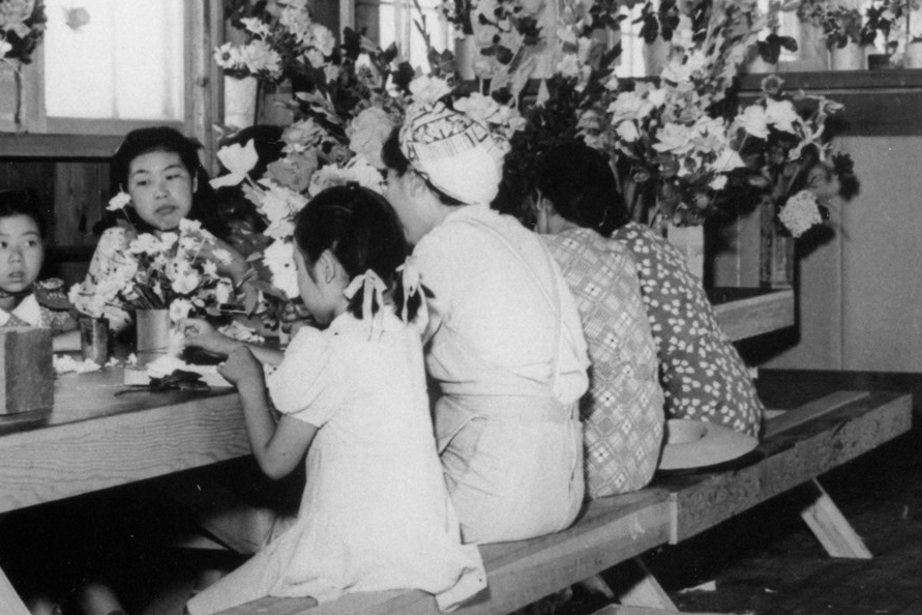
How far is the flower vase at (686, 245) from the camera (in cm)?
609.8
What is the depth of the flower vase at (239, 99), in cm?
694.9
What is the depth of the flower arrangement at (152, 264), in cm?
374.6
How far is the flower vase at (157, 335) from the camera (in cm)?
379.3
